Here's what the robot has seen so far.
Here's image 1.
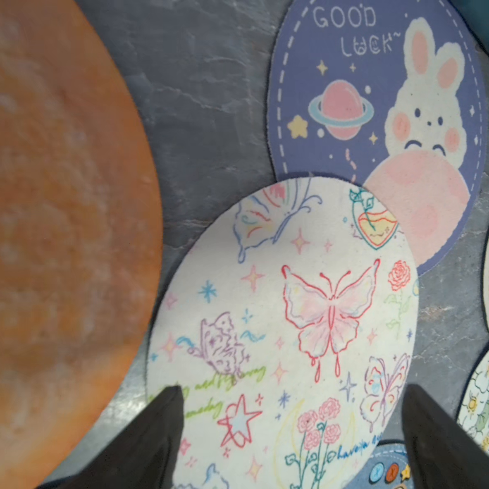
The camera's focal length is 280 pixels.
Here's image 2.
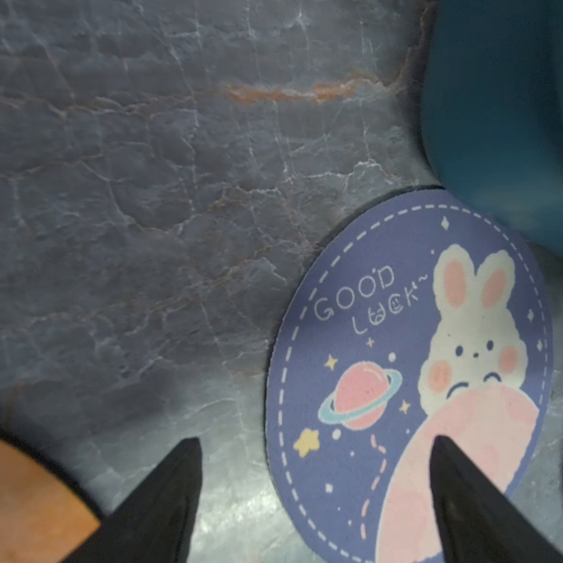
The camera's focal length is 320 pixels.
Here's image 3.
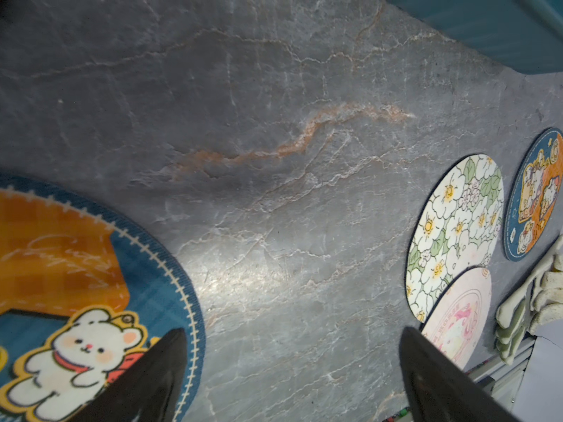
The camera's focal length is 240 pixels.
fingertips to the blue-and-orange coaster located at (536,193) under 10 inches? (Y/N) N.
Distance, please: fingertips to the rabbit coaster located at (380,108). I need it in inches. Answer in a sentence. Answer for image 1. I estimate 6 inches.
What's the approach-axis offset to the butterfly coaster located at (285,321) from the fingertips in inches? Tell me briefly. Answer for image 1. Roughly 2 inches.
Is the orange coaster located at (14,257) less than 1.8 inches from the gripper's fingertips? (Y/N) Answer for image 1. N.
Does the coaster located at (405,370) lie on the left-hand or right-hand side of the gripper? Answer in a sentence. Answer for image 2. I'm going with right.
